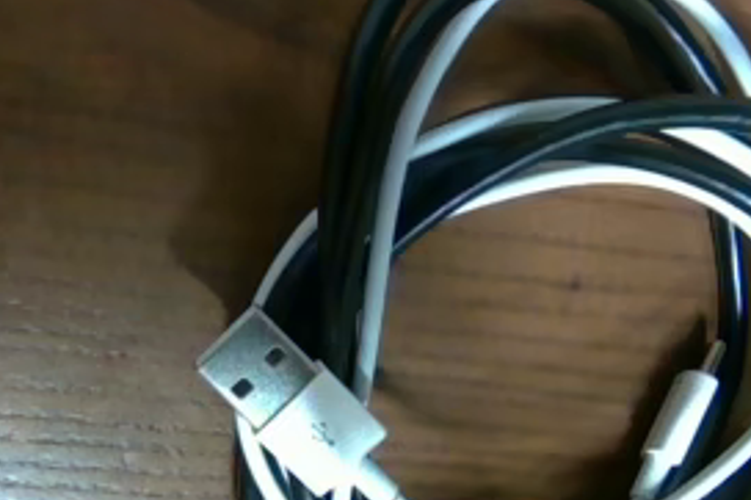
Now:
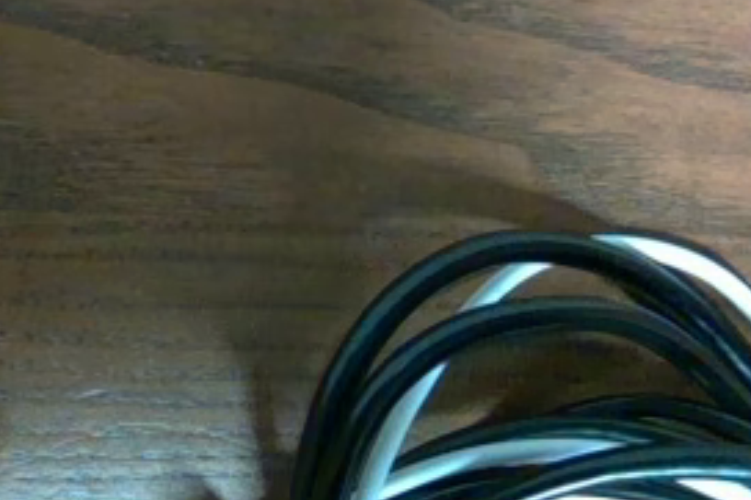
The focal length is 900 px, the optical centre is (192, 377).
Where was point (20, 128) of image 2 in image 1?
out of view
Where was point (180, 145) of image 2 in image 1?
[13, 17]
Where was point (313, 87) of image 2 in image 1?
out of view
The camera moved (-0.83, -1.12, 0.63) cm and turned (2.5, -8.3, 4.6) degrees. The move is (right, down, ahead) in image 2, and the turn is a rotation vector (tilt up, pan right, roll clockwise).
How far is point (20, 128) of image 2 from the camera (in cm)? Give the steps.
Same point in image 1: out of view, so can't triangulate
Depth by eye ≈ 11.6 cm
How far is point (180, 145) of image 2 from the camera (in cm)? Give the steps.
Same point in image 1: (13, 17)
Lens distortion: small
Without the rotation = (13, 17) rotated by (-2.5, 8.3, -4.6) degrees = (122, 78)
Shift in y = 78 - 145 = -67 px
Pixels from centre = 78 - 377 = -299 px
Depth = (focal length · move down - pixels from centre · move ahead) / shift = (900 · (-1.12) - (-299) · 0.63) / (-67) = (-1008 - (-188.37)) / (-67) = -819.63 / (-67) = 12.2 cm
